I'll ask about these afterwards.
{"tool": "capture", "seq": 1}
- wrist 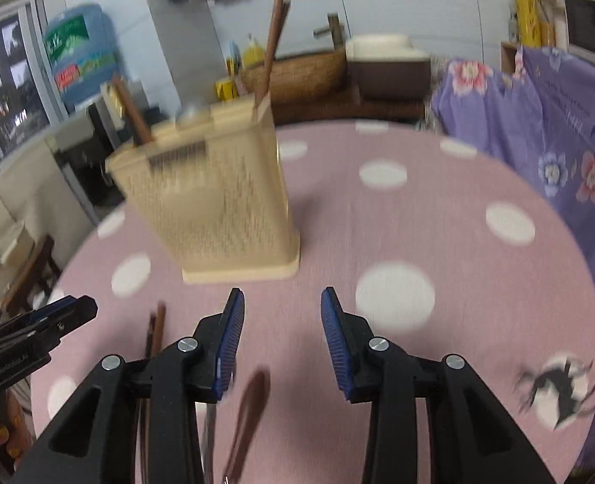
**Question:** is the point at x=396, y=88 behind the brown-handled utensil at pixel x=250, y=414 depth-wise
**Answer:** yes

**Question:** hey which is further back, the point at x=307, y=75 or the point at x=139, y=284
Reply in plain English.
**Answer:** For the point at x=307, y=75 versus the point at x=139, y=284, the deeper object is the point at x=307, y=75.

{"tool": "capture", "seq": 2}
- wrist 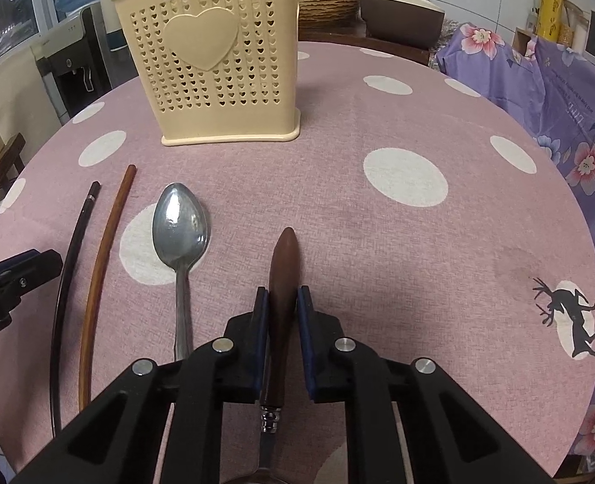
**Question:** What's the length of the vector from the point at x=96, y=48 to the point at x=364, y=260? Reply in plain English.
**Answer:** The point at x=364, y=260 lies at a distance from the point at x=96, y=48 of about 93.1 cm.

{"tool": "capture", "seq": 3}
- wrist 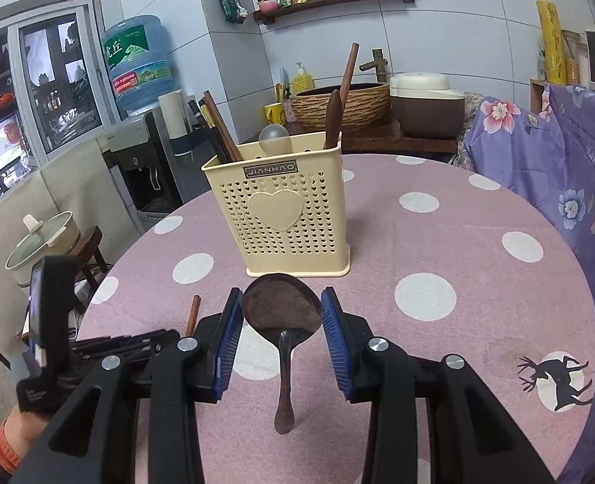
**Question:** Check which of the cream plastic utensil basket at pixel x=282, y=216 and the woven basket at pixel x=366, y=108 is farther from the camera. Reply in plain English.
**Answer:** When the cream plastic utensil basket at pixel x=282, y=216 and the woven basket at pixel x=366, y=108 are compared by camera distance, the farther is the woven basket.

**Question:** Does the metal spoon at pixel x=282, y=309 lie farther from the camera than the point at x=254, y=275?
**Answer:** no

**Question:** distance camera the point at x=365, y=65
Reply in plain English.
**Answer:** In this image, the depth of the point at x=365, y=65 is roughly 84.5 cm.

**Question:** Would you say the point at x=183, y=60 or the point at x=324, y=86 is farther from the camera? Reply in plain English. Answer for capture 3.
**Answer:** Of the point at x=183, y=60 and the point at x=324, y=86, the one sitting further away is the point at x=324, y=86.

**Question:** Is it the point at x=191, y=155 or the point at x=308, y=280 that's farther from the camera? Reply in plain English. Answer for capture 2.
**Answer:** Ranking the point at x=191, y=155 and the point at x=308, y=280 by depth, the farther comes out as the point at x=191, y=155.

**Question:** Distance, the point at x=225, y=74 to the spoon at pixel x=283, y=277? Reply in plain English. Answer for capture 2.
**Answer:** The actual distance between the point at x=225, y=74 and the spoon at pixel x=283, y=277 is close to 15.2 cm.

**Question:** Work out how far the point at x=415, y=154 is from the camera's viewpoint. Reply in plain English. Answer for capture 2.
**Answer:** The z-distance from the camera to the point at x=415, y=154 is 20.4 cm.

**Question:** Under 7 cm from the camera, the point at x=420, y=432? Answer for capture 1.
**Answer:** no

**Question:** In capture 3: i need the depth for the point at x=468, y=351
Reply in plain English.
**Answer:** By my estimate, the point at x=468, y=351 is 19.1 cm from the camera.

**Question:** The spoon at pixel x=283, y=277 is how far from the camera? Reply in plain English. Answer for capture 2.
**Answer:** By my estimate, the spoon at pixel x=283, y=277 is 13.2 cm from the camera.

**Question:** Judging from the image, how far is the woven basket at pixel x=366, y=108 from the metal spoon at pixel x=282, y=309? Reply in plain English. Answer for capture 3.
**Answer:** Measured in 3D, the distance from the woven basket at pixel x=366, y=108 to the metal spoon at pixel x=282, y=309 is 80.6 cm.

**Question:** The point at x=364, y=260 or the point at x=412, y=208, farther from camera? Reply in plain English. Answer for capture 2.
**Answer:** In terms of distance to the camera, between the point at x=364, y=260 and the point at x=412, y=208 the larger belongs to the point at x=412, y=208.

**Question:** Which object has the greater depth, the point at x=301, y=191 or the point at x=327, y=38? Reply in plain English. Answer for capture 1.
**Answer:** Between the point at x=327, y=38 and the point at x=301, y=191, the one that lies farther from the camera is the point at x=327, y=38.

